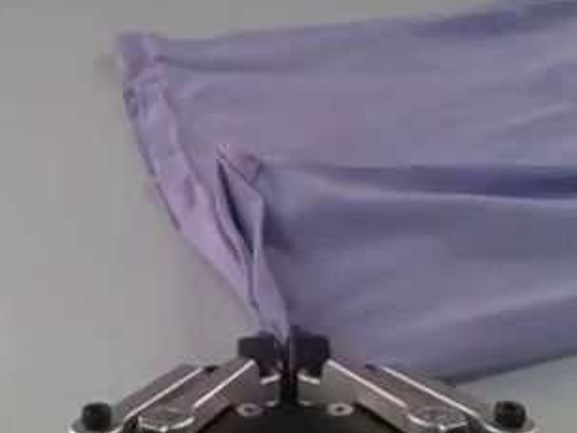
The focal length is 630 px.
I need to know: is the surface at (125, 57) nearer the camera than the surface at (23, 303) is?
Nope.
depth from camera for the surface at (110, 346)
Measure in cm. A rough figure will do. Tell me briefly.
Looks like 24 cm.
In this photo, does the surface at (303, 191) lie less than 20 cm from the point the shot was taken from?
Nope.
